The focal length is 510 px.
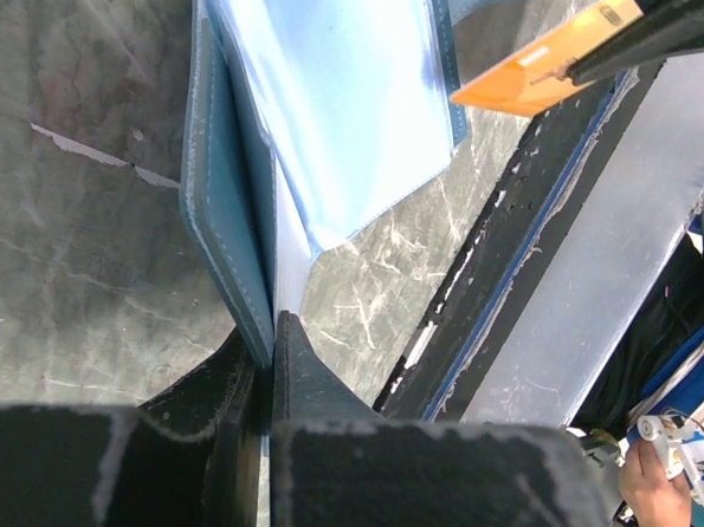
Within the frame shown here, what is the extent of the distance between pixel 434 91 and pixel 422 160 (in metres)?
0.022

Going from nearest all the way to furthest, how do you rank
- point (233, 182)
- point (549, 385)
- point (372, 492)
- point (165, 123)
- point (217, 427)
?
point (372, 492) < point (217, 427) < point (233, 182) < point (165, 123) < point (549, 385)

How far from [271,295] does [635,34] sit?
143 mm

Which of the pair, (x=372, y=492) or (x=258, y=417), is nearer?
(x=372, y=492)

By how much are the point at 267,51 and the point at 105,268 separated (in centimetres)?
7.3

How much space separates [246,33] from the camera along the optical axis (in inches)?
4.84

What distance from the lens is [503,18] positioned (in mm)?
221

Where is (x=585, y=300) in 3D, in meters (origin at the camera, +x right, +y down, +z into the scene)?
(0.216, 0.035, 0.504)

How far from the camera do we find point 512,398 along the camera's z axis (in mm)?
480

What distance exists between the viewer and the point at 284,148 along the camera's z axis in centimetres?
14.2

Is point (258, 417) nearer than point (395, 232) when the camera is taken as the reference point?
Yes

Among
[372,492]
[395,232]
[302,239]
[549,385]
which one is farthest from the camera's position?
[549,385]

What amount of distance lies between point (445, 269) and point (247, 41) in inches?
7.31

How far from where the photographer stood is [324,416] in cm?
7.6

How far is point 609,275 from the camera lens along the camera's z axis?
1.749 feet

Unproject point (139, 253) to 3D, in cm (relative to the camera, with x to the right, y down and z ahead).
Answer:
(-6.2, -0.3, 14.2)

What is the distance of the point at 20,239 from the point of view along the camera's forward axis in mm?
116

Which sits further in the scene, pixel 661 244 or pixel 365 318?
pixel 661 244

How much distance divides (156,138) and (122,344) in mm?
64

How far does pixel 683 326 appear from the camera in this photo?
0.997 metres

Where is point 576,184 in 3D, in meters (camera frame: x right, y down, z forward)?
(0.144, -0.051, 0.347)

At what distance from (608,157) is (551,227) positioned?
71 millimetres

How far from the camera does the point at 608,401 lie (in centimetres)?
100.9
